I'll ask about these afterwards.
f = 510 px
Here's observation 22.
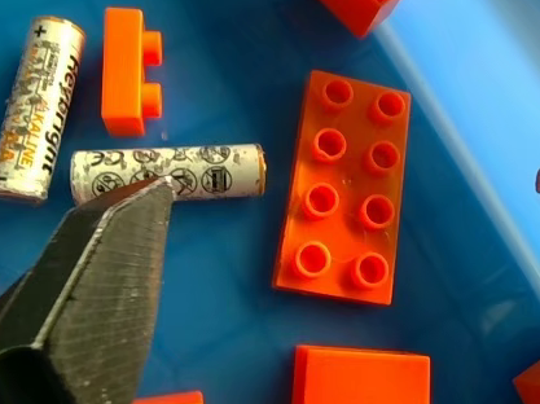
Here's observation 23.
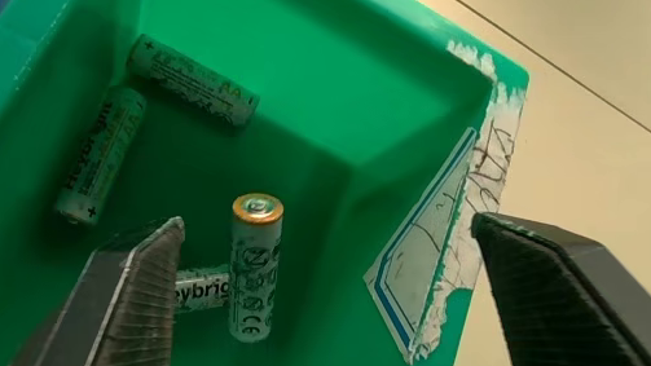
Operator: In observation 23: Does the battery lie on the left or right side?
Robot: left
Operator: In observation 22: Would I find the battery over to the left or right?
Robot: left
